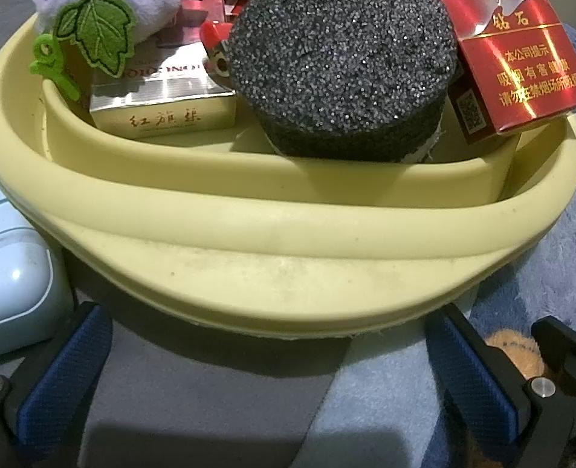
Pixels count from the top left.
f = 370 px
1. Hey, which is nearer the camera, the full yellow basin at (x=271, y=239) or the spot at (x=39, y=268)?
the full yellow basin at (x=271, y=239)
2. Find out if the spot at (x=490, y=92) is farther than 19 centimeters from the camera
no
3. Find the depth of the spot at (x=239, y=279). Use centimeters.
roughly 8.1 centimeters
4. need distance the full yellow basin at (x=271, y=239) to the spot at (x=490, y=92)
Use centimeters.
roughly 8.8 centimeters
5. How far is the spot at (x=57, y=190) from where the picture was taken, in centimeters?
roughly 8.5 centimeters
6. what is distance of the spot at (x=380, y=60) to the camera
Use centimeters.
roughly 9.9 centimeters
